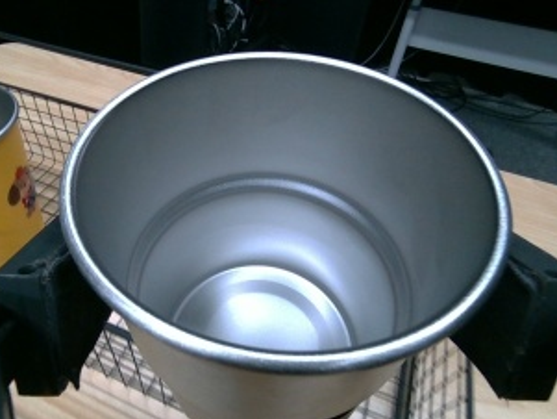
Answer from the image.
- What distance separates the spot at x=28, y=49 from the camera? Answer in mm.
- 505 mm.
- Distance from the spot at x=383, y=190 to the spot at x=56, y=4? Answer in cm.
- 111.1 cm.
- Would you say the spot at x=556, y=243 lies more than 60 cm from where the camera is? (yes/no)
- No.
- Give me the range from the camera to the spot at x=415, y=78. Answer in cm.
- 193.4 cm.
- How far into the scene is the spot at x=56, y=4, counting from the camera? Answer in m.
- 0.918 m.
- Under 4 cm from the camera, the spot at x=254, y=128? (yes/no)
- No.
